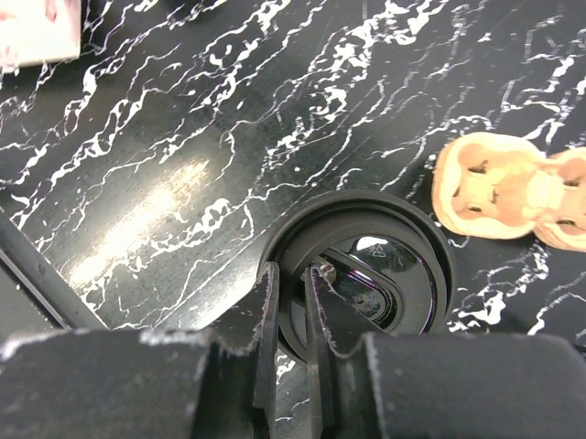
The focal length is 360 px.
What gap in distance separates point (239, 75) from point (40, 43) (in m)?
0.223

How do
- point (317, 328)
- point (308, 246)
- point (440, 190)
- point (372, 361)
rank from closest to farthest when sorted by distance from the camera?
point (372, 361)
point (317, 328)
point (308, 246)
point (440, 190)

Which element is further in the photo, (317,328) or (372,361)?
(317,328)

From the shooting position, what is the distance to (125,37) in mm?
426

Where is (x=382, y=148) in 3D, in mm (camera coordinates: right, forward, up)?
(102, 428, 89)

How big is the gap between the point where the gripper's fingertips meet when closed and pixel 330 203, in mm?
35

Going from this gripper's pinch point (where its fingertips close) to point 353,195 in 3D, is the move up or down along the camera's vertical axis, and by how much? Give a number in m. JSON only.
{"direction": "up", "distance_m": 0.032}

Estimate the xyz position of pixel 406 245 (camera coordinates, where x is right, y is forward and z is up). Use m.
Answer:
(0.047, 0.153, -0.010)

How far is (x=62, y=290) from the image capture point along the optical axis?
1.362 feet

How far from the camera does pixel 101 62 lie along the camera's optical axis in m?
0.424

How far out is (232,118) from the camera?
425 mm

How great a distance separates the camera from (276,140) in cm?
42.6

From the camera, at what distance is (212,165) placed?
42.3 cm

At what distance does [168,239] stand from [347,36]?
324mm

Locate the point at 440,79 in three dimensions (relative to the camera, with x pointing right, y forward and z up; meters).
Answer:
(0.175, 0.433, 0.176)

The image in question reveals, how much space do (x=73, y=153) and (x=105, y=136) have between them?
0.139 ft

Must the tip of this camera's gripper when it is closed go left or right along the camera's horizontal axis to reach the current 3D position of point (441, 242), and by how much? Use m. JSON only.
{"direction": "right", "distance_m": 0.067}

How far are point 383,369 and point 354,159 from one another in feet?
1.343

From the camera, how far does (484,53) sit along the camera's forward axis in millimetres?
435

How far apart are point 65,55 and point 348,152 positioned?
344 mm

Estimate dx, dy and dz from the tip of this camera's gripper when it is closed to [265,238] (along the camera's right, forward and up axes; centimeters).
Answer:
(-3.4, 27.2, 0.2)

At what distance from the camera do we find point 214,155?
423 millimetres

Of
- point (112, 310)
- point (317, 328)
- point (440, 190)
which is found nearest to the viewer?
point (317, 328)

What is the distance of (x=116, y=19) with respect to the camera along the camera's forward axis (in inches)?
16.79

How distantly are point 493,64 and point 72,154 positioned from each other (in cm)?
51.9

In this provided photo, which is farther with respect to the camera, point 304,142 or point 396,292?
point 304,142

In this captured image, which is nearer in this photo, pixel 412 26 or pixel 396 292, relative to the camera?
pixel 396 292
